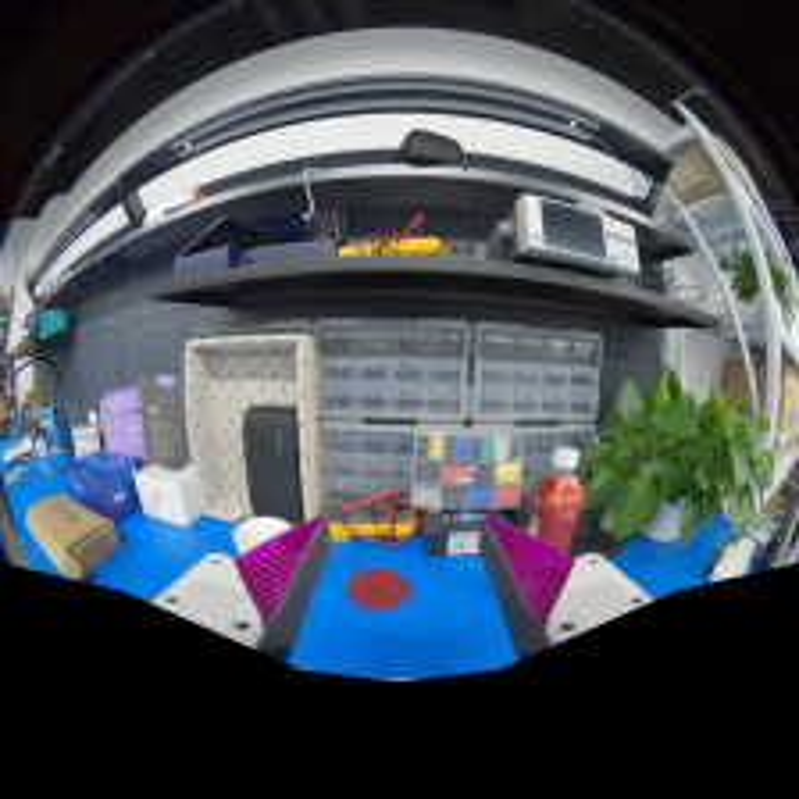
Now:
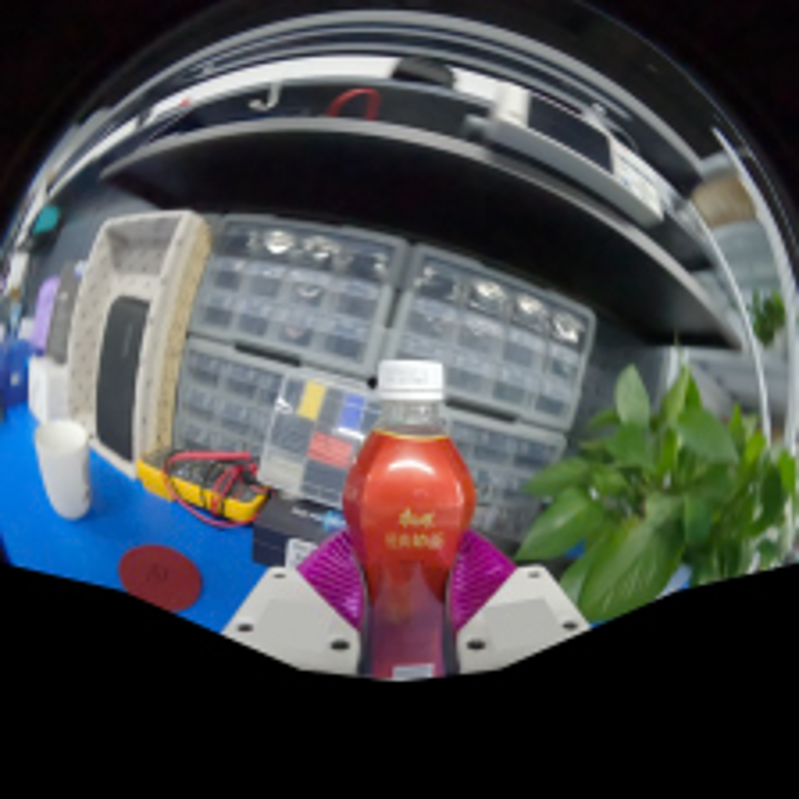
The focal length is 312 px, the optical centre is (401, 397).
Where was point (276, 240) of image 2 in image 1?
[373, 339]
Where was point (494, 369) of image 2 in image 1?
[541, 395]
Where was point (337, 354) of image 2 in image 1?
[440, 411]
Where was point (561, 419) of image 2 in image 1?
[589, 414]
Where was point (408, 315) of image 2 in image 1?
[481, 374]
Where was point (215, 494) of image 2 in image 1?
[387, 524]
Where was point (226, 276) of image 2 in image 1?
[337, 371]
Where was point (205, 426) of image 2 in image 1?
[348, 480]
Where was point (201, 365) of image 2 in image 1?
[336, 440]
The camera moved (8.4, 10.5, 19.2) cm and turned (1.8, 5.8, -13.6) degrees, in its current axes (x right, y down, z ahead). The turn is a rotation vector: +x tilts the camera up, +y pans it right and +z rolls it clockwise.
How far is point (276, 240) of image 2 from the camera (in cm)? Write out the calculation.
Match in image 1: (373, 339)
Lens distortion: too large to triangulate
Estimated depth ≈ 35.5 cm
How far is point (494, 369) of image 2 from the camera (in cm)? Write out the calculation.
Match in image 1: (541, 395)
Lens distortion: too large to triangulate
Estimated depth ≈ 38.8 cm
